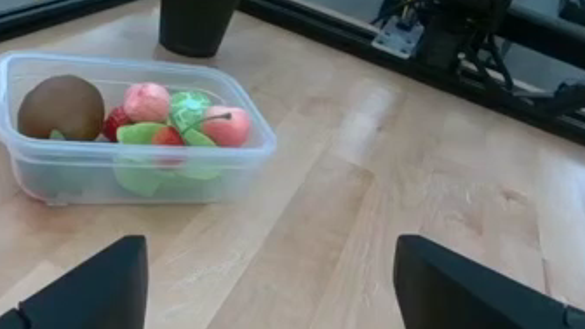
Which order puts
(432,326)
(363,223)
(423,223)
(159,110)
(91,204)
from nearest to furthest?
1. (432,326)
2. (91,204)
3. (159,110)
4. (363,223)
5. (423,223)

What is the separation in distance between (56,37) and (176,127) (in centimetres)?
24.5

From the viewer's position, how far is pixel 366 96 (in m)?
0.635

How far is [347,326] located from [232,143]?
0.450 feet

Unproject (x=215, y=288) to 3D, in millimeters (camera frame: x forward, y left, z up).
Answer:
(314, 44, -69)

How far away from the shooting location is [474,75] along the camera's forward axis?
2.438ft

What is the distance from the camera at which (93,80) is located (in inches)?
15.32

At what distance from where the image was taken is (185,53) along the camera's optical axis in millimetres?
578

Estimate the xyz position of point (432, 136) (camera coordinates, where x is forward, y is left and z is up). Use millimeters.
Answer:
(594, -140, 28)

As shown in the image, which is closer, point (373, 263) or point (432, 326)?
point (432, 326)

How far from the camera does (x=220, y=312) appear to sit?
30.0 cm

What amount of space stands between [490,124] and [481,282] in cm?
62.2

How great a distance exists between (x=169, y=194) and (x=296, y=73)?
30.2cm

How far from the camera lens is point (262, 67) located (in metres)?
0.618

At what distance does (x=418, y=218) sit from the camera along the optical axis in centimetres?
44.8

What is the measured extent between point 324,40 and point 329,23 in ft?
0.144

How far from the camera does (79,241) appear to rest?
30.9 cm

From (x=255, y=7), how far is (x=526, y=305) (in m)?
0.723

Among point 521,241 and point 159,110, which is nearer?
point 159,110

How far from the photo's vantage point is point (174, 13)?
1.787 feet

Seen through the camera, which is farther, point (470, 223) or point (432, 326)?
point (470, 223)

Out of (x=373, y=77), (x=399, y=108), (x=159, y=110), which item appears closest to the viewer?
(x=159, y=110)

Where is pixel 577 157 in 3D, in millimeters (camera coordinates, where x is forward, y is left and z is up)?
(663, -312, 8)
